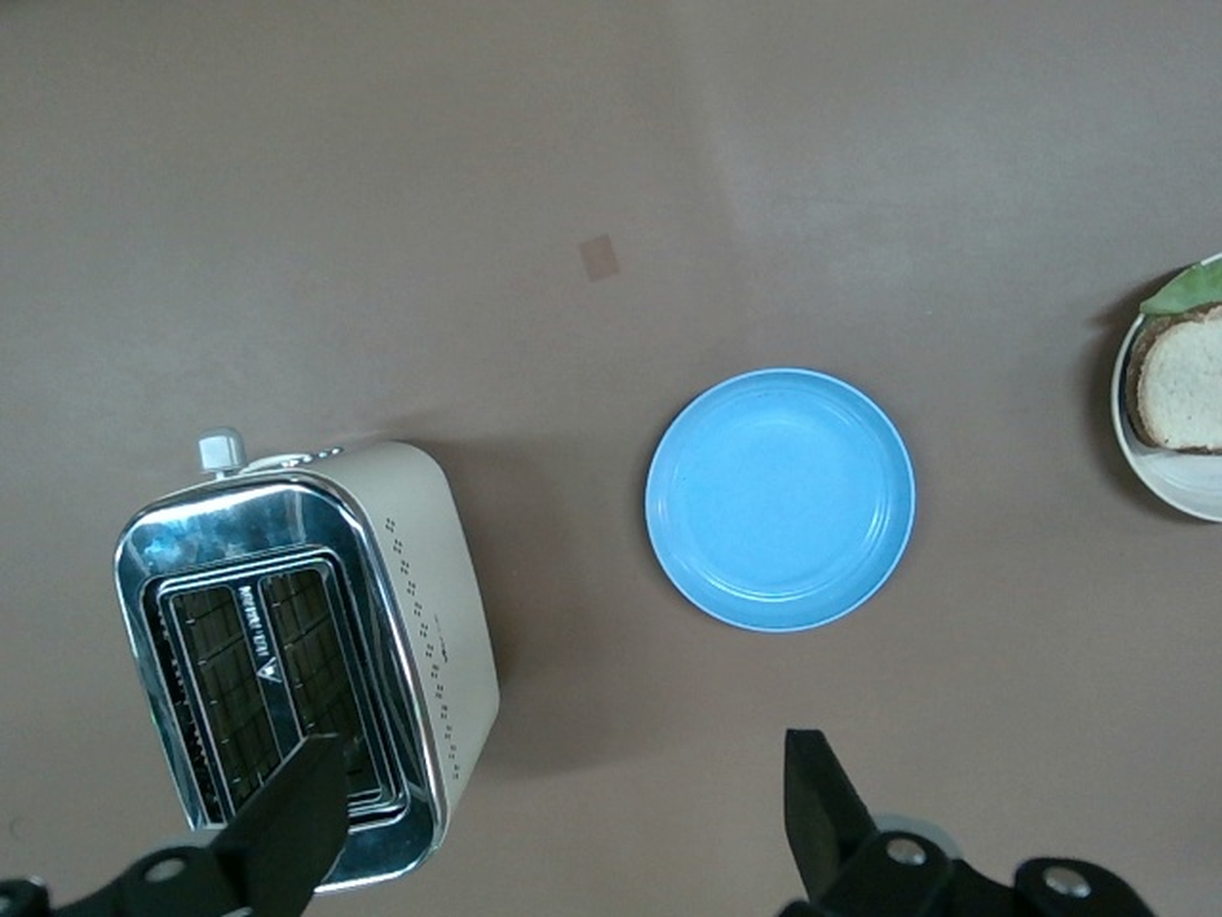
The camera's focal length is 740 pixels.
For the bread slice at (1173, 381) and the toaster at (298, 593), whose distance to the camera is larger?
The bread slice.
For a two-finger grasp, how wide is the blue plate at (778, 491)? Spell it out.
Twenty centimetres.
Now find how far the bread slice at (1173, 381) is from the toaster at (298, 593). Spell it out.
Sixty centimetres.
Tell me the distance between the camera and the blue plate at (778, 491). Spell it out.
Fifty-six centimetres.
